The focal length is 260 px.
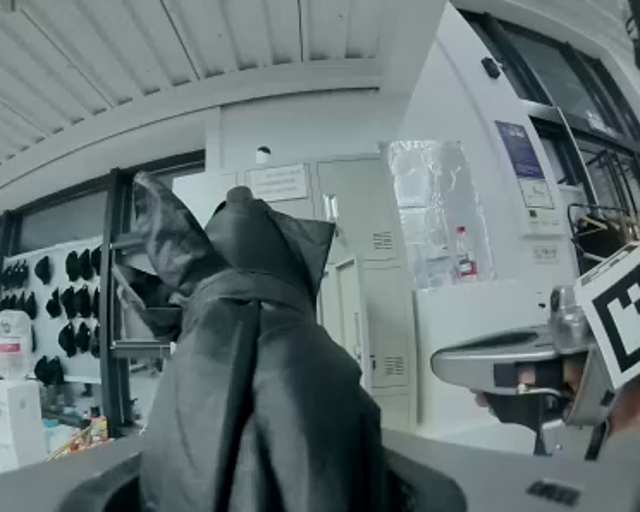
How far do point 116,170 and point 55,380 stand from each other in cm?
190.9

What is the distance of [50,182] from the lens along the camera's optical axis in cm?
157.9

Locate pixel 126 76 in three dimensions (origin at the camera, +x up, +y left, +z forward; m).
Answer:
(1.299, 1.220, 1.291)

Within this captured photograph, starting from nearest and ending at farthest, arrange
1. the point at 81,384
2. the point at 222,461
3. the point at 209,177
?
the point at 222,461
the point at 209,177
the point at 81,384

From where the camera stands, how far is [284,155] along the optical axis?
1.538 meters

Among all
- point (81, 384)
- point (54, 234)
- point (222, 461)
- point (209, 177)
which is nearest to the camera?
point (222, 461)

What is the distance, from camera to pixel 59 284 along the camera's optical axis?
4.905 feet

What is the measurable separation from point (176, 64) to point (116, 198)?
1.138m

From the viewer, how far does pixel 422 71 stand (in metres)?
1.595

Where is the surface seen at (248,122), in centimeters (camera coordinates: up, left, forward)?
(89.5, 43.3, 159.7)

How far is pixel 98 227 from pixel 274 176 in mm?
1788

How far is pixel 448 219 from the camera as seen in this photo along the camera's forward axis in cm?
104.7

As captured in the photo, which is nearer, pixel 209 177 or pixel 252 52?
pixel 209 177

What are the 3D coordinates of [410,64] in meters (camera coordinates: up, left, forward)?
(1.205, -0.619, 1.503)

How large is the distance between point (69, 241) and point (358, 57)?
2.732 metres

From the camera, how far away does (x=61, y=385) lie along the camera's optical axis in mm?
1324

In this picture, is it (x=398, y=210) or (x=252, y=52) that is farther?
(x=252, y=52)

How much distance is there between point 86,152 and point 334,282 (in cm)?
217.1

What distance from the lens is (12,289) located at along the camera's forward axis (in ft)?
4.615

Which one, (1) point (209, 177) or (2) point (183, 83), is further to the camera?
(2) point (183, 83)

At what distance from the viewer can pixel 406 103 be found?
1705 mm

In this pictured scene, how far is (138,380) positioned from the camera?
152.1 centimetres

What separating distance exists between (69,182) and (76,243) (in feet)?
2.147
